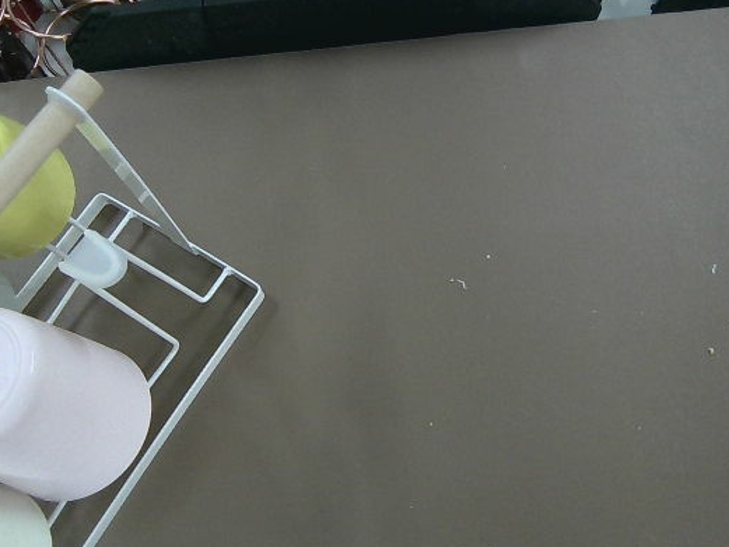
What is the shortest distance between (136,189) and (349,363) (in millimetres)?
162

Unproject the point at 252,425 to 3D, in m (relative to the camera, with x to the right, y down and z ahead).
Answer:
(-0.068, 0.092, 0.395)

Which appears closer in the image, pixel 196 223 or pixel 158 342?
pixel 158 342

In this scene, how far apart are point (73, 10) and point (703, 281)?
55.1 cm

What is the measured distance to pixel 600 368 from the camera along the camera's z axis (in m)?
0.404

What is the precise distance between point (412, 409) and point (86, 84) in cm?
25.2

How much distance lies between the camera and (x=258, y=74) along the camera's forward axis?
0.478 meters

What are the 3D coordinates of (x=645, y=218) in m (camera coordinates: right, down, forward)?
(0.189, -0.037, 0.437)

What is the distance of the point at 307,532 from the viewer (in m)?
0.375

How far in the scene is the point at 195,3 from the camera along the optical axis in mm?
440

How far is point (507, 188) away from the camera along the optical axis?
44.6cm

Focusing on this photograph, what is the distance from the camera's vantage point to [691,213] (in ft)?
1.437

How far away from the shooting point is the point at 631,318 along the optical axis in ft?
1.360

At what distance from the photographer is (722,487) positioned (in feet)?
1.249

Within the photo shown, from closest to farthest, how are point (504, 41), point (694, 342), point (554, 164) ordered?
point (694, 342)
point (554, 164)
point (504, 41)

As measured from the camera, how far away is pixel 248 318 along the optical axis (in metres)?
0.415

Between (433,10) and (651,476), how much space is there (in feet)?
1.117

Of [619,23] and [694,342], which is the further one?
[619,23]

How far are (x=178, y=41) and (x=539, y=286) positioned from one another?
306 mm

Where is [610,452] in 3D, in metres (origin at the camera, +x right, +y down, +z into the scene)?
(0.146, 0.107, 0.388)

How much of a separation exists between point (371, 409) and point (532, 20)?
31.3cm

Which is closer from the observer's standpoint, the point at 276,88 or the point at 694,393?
the point at 694,393

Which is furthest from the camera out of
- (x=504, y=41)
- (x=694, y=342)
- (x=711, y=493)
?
(x=504, y=41)
